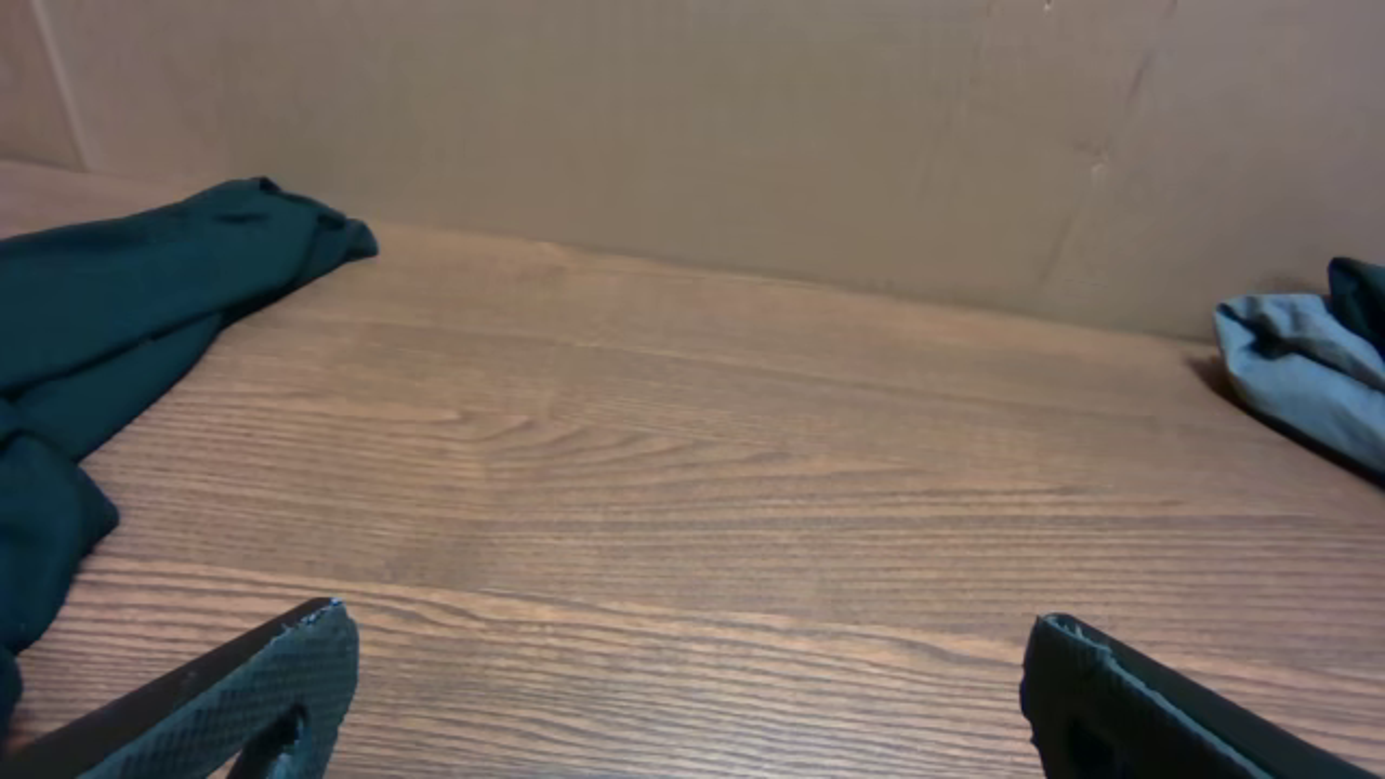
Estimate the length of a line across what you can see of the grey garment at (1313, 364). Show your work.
Actual size ≈ 8.9 cm
Edge pixels: (1284, 422), (1337, 320)
Size in the image = √((1337 − 1284)² + (422 − 320)²) = 115 px
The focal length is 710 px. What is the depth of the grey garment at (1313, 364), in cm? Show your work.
Depth = focal length × actual size / size in the image = 710 × 8.9 / 115 = 54.9 cm
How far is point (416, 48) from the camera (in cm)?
51.6
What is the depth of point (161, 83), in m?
0.522
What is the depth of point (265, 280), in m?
0.426
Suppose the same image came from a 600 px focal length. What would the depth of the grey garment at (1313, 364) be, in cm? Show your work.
Depth = focal length × actual size / size in the image = 600 × 8.9 / 115 = 46.4 cm
